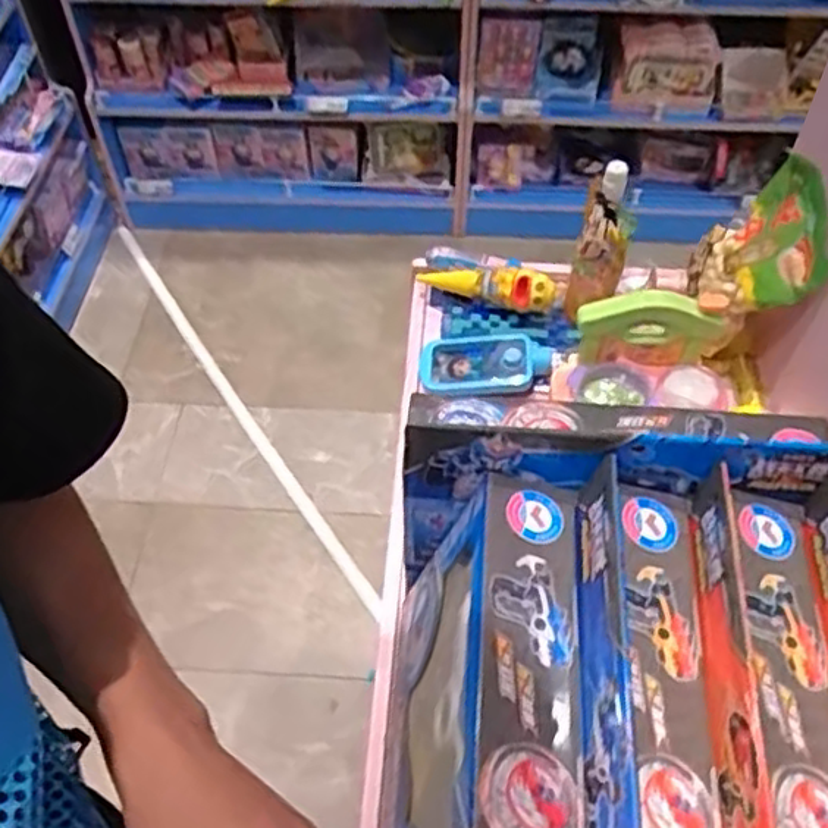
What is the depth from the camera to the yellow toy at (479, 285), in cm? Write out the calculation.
Edge pixels: (418, 272), (554, 306)
True size parallel to the image plane ≈ 13.8 cm
Size in the image = √((554 - 418)² + (306 - 272)²) = 140 px
Focal length ≈ 860 px
Distance from the camera = focal length × true size / size in the image = 860 × 13.8 / 140 = 84.8 cm
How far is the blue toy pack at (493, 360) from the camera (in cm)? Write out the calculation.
Edge pixels: (419, 367), (551, 362)
True size parallel to the image plane ≈ 12.7 cm
Size in the image = √((551 - 419)² + (367 - 362)²) = 132 px
Distance from the camera = focal length × true size / size in the image = 860 × 12.7 / 132 = 82.7 cm
